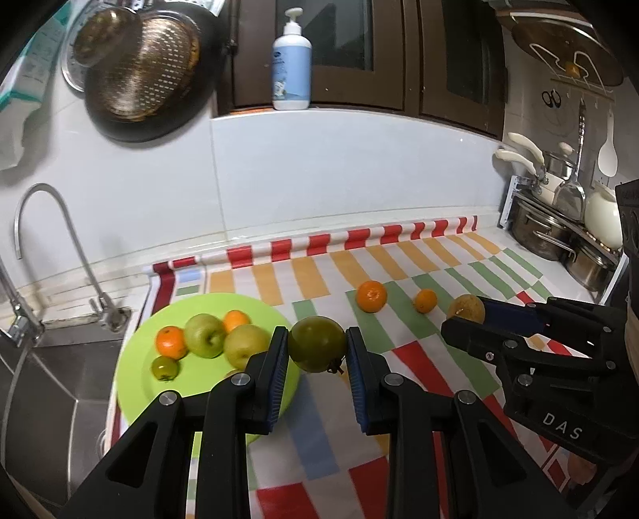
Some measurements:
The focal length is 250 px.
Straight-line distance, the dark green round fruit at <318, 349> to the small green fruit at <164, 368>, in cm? about 20.1 centimetres
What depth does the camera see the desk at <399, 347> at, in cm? about 27.0 centimetres
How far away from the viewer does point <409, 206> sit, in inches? about 18.6 inches
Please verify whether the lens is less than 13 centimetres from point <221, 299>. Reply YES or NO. NO
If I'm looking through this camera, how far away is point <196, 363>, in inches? about 9.5 inches
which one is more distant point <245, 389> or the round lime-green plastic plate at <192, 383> the round lime-green plastic plate at <192, 383>
